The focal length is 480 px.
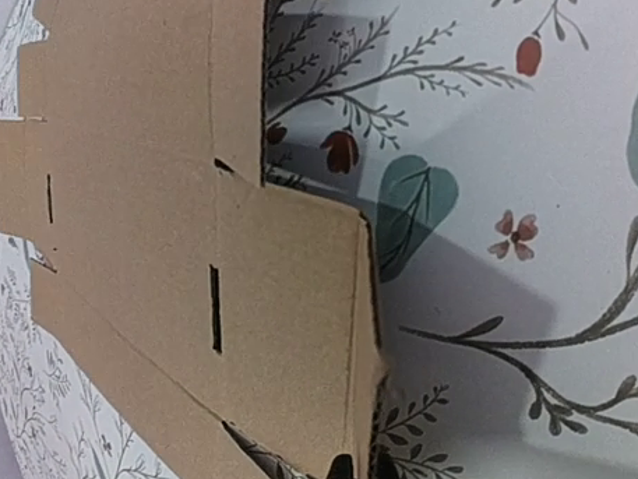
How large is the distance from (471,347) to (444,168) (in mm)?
40

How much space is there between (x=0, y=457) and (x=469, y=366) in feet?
2.268

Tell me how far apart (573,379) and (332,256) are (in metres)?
0.060

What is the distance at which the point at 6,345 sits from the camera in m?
0.424

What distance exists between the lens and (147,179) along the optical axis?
0.540ft

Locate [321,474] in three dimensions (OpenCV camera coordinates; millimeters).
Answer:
(0, 67, 125)

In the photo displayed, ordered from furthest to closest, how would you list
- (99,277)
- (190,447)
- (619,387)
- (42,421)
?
(42,421), (99,277), (190,447), (619,387)

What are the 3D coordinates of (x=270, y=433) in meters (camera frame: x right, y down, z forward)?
(-0.016, 0.059, 0.138)

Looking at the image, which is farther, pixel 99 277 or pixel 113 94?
pixel 99 277

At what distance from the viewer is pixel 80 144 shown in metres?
0.208

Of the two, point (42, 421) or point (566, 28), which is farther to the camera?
point (42, 421)

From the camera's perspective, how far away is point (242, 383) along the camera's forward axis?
0.143 metres

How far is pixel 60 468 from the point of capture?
34.0 cm

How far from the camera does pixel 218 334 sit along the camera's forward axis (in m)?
0.148

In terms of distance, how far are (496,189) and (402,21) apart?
0.152 ft

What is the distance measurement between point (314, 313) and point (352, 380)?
0.019m

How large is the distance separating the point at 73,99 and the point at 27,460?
46.1cm

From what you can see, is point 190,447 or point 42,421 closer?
point 190,447

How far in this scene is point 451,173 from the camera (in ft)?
0.329

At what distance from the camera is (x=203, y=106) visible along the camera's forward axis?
138 mm

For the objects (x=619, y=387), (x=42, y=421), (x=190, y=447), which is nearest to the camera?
(x=619, y=387)

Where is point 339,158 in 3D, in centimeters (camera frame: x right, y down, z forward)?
(0.5, -2.1, 12.0)

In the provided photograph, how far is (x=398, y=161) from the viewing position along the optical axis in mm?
109
